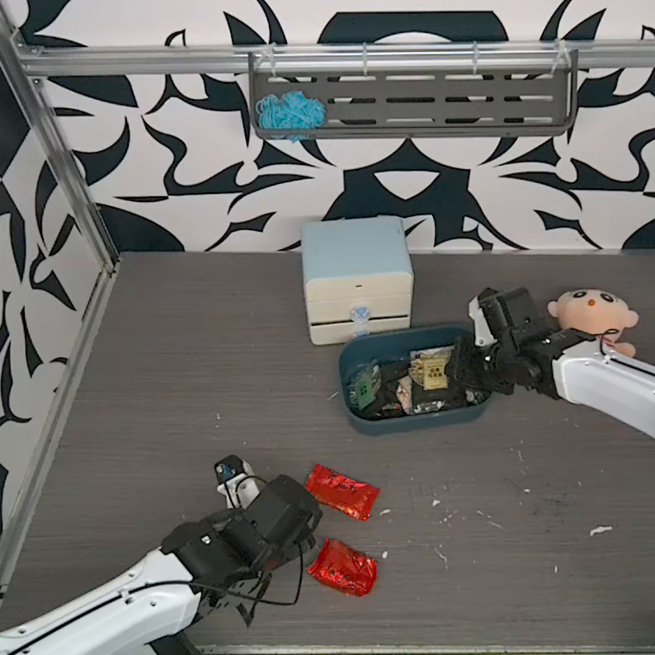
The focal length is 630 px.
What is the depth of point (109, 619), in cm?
51.0
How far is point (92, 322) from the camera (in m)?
1.184
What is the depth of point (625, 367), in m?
0.628
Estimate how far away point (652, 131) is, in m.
1.064
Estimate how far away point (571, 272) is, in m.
1.226
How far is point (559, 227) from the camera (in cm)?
122.2
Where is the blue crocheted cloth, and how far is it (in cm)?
(293, 113), 92.5 cm
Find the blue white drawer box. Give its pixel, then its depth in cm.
(360, 275), 98.4 cm
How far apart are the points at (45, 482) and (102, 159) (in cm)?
55.1
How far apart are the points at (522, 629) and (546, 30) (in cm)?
84.1
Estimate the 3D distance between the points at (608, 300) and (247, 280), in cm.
65.8
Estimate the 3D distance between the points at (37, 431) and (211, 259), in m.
0.441
